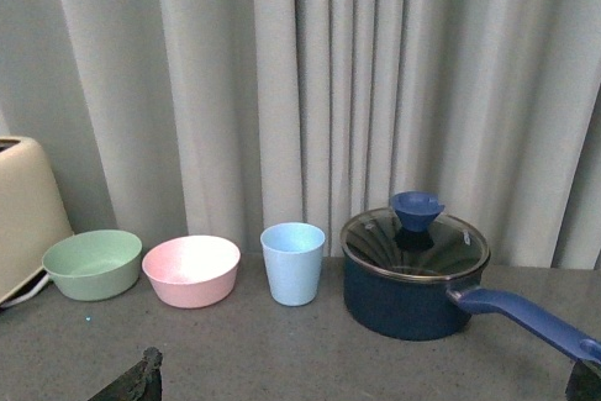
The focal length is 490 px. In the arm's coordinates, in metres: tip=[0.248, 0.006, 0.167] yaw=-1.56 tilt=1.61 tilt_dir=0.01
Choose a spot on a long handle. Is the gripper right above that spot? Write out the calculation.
Long handle: at (536, 321)
Going straight down, the gripper lands: below the image
Gap right in the image: about 0.173 m
Gap up in the image: about 0.274 m
Image right, in the arm's axes = (cos(yaw), sin(yaw)) = (cos(-1.56), sin(-1.56)) = (0.011, -1.000)
Image up, in the arm's axes = (-sin(yaw), cos(yaw)) = (1.000, 0.011)
Move = gap right * image right + gap up * image up = 0.173 * (0.011, -1.000) + 0.274 * (1.000, 0.011) = (0.276, -0.170) m
Goal = tip + move = (0.248, 0.006) + (0.276, -0.170) = (0.524, -0.164) m
Distance to move = sqrt(0.276^2 + (-0.170)^2) = 0.324 m
Lined up (within 0.02 m)? 0.324 >= 0.02, so no
